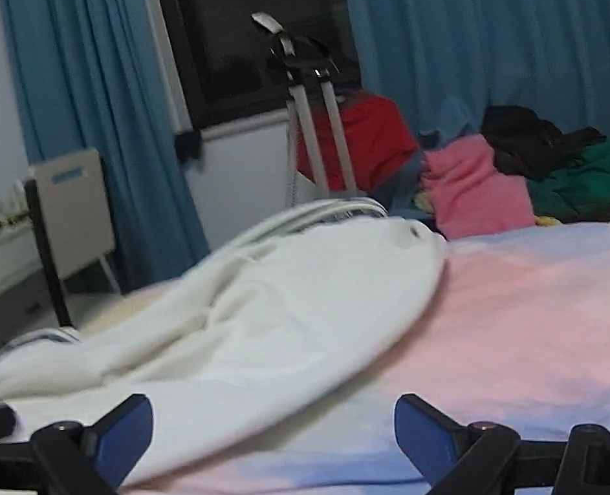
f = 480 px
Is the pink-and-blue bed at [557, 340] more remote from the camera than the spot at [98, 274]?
No

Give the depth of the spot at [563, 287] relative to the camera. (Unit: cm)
53

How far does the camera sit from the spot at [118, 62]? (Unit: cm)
195

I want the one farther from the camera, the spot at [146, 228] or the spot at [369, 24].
spot at [146, 228]

